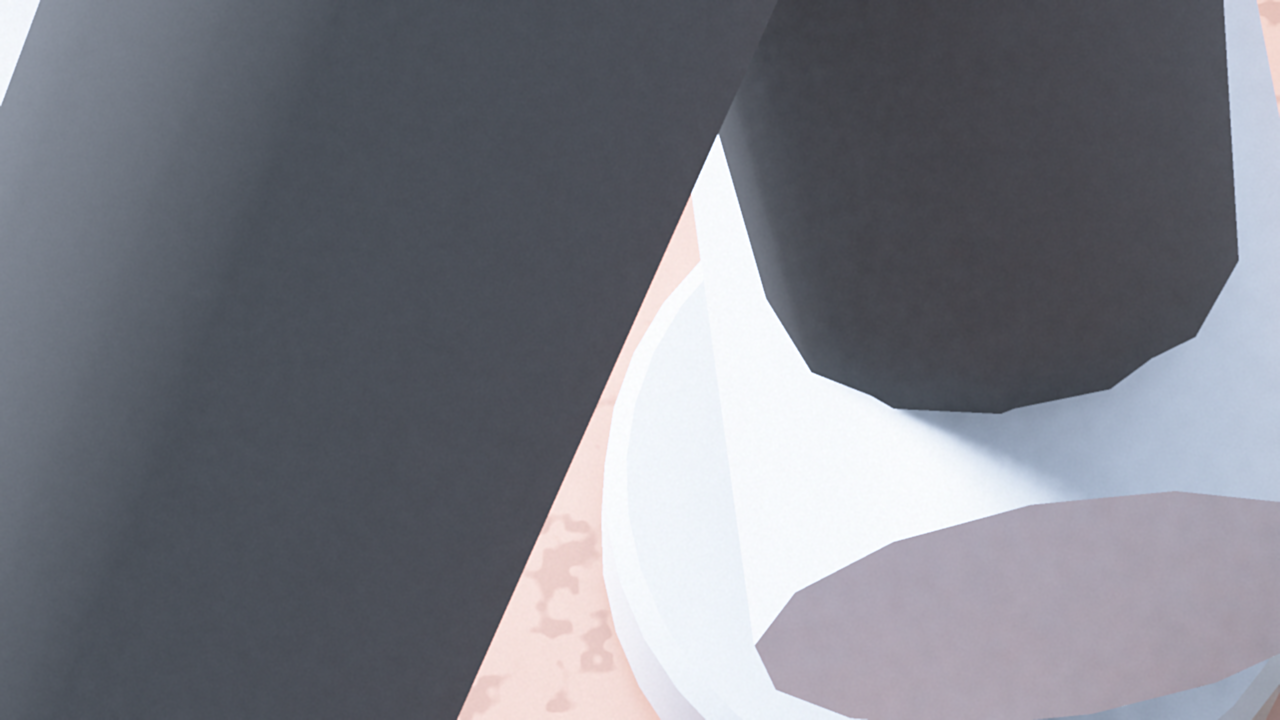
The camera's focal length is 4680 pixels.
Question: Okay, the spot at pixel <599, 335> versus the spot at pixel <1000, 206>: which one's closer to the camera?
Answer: spot at pixel <599, 335>

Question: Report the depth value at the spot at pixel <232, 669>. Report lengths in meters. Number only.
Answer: 0.571

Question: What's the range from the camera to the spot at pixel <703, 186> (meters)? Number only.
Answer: 0.851

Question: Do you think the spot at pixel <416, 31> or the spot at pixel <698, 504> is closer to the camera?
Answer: spot at pixel <416, 31>

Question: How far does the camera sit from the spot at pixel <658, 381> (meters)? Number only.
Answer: 0.928

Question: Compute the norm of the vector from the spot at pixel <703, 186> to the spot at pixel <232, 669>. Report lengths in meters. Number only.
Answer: 0.295

